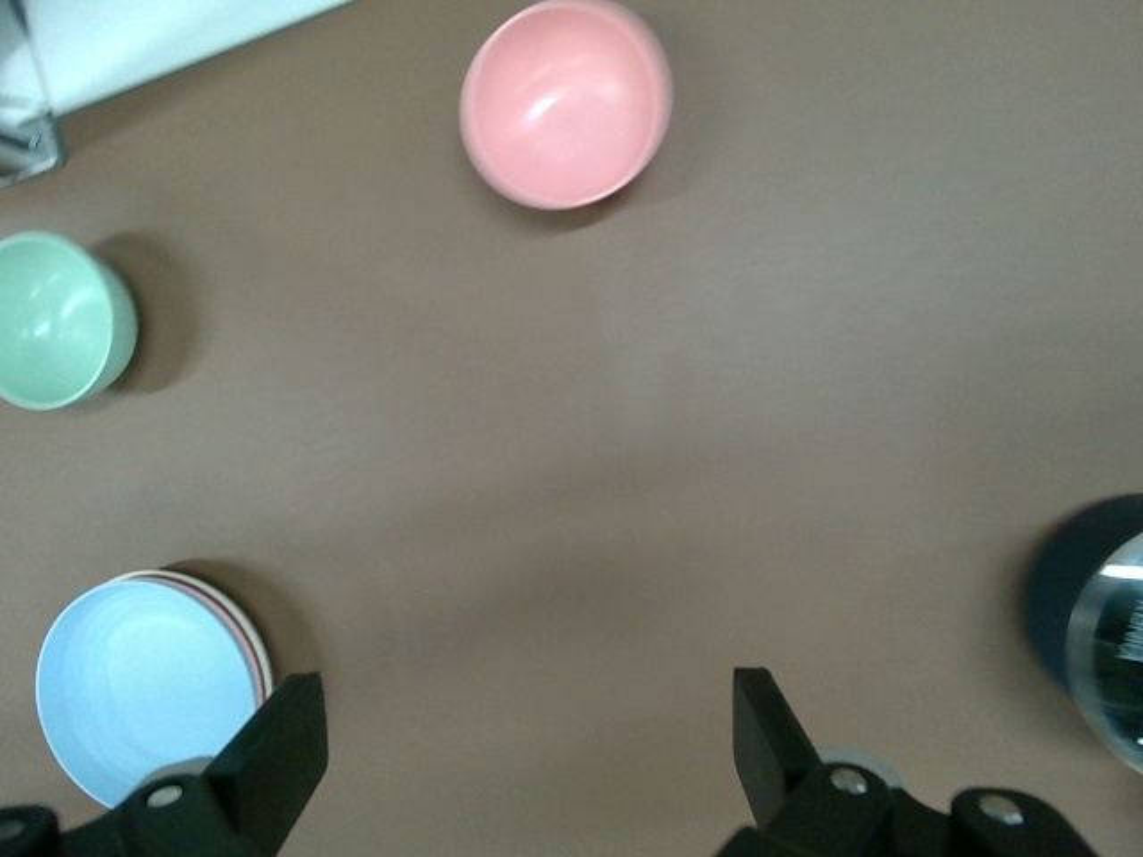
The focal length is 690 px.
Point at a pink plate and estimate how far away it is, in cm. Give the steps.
Location: (565, 99)
Edges: (461, 104), (670, 104)
Size in the image = 670 − 461 = 209 px
Actual size ≈ 14.1 cm
Depth = focal length × actual size ÷ size in the image = 690 × 14.1 ÷ 209 = 46.6 cm
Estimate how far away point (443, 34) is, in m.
0.515
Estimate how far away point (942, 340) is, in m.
0.477
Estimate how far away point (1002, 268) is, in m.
0.467
